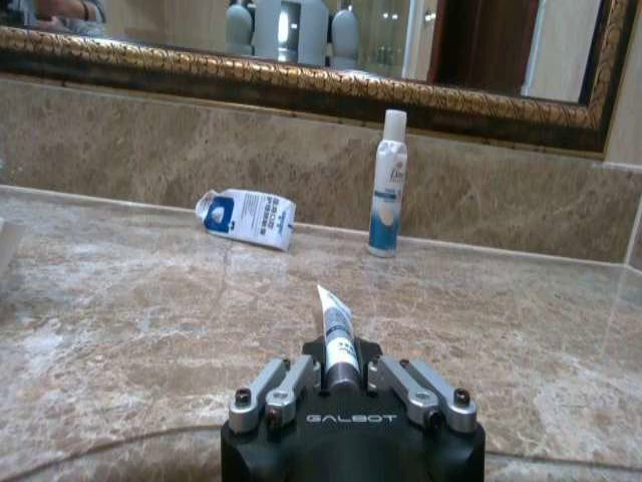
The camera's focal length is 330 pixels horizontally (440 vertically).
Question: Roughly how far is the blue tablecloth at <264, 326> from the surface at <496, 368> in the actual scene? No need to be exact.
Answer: no blue tablecloth visible

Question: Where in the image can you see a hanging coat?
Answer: not in view

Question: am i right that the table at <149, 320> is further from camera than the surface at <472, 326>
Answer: no

